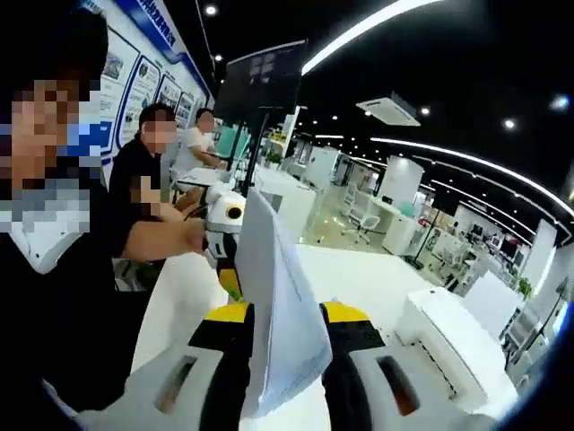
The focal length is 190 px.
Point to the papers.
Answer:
[278,305]

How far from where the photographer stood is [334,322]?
0.079m

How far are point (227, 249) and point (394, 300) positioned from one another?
25.17 inches

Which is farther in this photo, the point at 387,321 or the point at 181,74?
the point at 181,74

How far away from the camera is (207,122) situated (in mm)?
1795

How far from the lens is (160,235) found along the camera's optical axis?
36.7cm

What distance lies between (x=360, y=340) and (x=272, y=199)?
2153mm

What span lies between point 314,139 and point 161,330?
5819 mm

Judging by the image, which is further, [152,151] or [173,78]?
[173,78]

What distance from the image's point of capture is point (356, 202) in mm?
3561

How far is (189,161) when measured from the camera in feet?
5.898

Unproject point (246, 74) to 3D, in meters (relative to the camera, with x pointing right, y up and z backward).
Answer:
(-0.204, 0.732, -0.739)

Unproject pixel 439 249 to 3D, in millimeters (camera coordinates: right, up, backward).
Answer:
(3898, -791, -3607)

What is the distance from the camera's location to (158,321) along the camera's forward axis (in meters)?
0.276

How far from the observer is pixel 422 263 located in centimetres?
336.8

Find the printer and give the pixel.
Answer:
(453, 346)

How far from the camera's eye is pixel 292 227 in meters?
2.337

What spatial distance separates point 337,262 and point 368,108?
327.8cm

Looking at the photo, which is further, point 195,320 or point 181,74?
point 181,74
